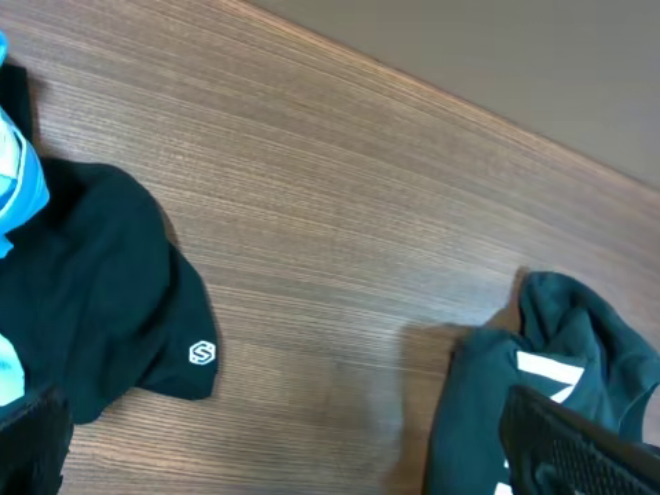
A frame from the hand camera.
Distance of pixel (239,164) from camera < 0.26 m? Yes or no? No.
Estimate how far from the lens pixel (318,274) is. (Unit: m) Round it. 0.37 m.
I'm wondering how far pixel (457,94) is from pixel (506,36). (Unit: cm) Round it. 9 cm.
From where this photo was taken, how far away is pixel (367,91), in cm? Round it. 43 cm.
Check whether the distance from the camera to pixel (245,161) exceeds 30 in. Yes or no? No.
